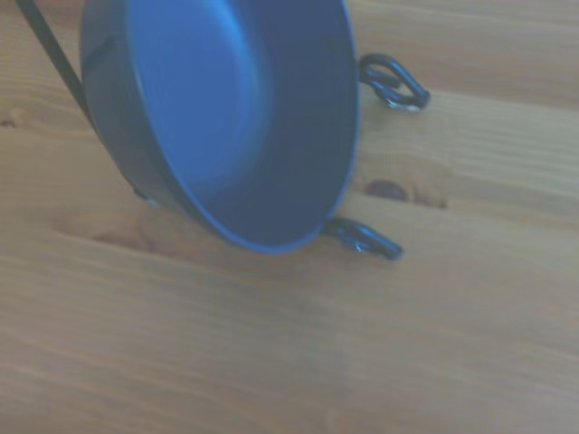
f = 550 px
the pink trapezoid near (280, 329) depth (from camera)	Not found.
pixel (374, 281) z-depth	24.4 centimetres.
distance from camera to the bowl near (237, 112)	24.7 centimetres.
